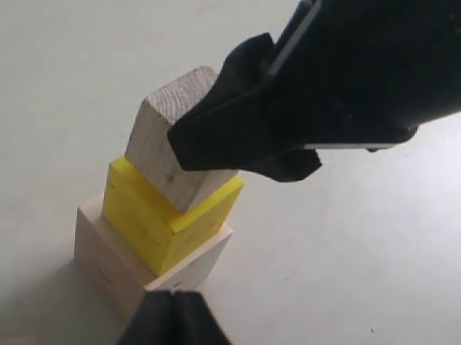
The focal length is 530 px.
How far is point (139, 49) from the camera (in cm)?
58.2
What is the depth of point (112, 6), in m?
0.614
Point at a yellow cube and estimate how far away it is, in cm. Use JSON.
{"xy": [163, 235], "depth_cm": 30.9}
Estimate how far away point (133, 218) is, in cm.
32.8
